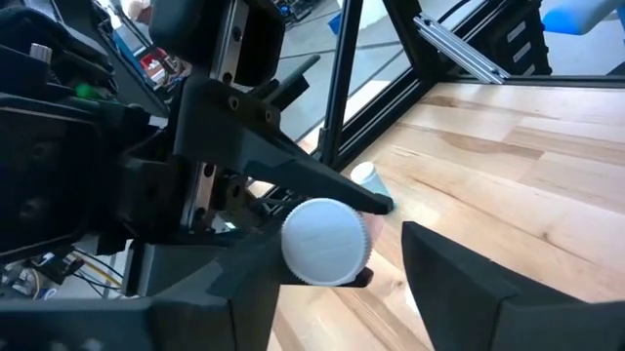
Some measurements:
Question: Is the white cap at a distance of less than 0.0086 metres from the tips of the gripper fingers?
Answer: No

